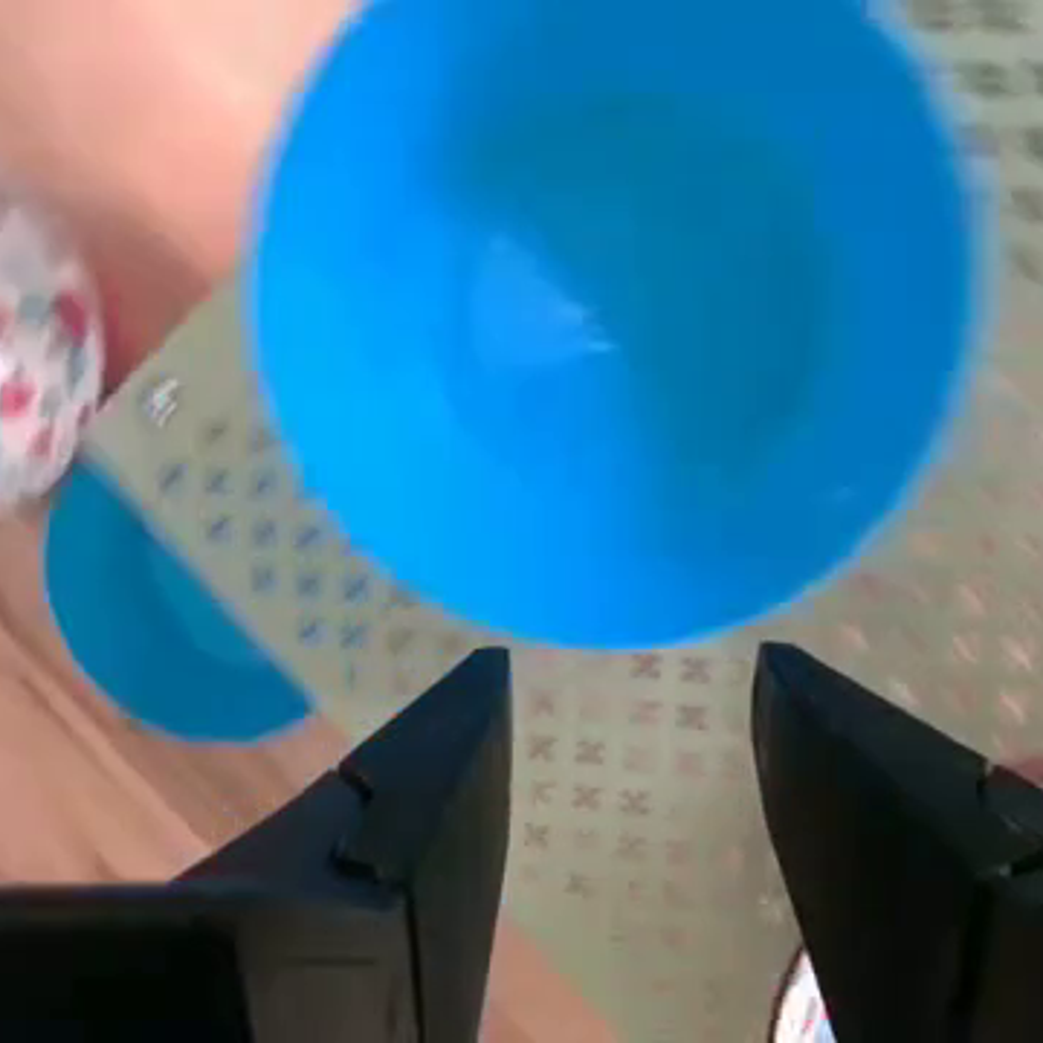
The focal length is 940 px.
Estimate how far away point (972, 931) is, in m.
0.06
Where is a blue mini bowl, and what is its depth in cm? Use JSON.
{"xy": [606, 291], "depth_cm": 16.4}
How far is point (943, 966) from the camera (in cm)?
6.4
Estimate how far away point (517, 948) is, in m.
0.39
